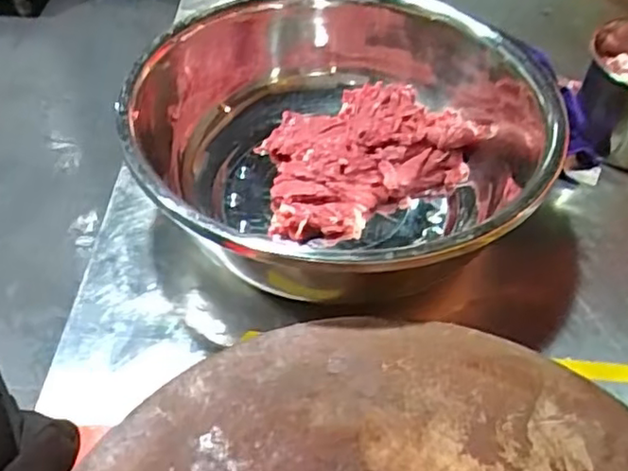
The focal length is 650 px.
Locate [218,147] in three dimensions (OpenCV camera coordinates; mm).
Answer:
(-103, -95, 691)

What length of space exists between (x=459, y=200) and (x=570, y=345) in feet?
0.773

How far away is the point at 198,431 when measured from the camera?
42.3 centimetres

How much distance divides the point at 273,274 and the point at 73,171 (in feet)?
4.775

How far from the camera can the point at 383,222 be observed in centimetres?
65.3

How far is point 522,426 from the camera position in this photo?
1.405 ft

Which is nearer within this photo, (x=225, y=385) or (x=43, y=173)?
(x=225, y=385)

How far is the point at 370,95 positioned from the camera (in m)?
0.736

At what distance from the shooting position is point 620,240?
2.130ft

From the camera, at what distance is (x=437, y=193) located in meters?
0.696

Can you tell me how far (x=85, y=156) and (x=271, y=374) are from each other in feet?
5.127

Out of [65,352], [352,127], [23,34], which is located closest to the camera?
[65,352]

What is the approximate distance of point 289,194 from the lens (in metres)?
0.650

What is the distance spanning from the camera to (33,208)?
1797 millimetres

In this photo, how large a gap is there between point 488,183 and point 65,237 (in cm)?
128.0

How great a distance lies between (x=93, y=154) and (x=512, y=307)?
1428mm

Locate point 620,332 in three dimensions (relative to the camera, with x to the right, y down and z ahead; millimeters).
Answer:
(266, 84, 560)

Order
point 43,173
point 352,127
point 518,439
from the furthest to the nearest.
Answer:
point 43,173
point 352,127
point 518,439

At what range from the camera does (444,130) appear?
67.6 centimetres

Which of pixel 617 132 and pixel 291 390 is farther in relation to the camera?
pixel 617 132

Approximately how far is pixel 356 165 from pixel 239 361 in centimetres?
27.6

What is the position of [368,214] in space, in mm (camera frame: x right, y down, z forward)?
(56, -22, 660)

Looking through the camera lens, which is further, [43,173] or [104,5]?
[104,5]
